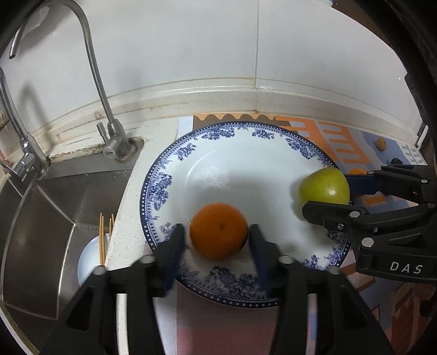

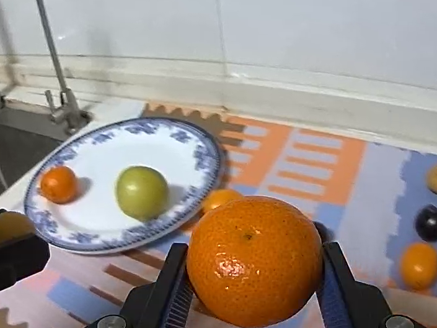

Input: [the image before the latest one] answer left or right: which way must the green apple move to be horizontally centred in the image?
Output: left
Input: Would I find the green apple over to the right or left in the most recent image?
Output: left
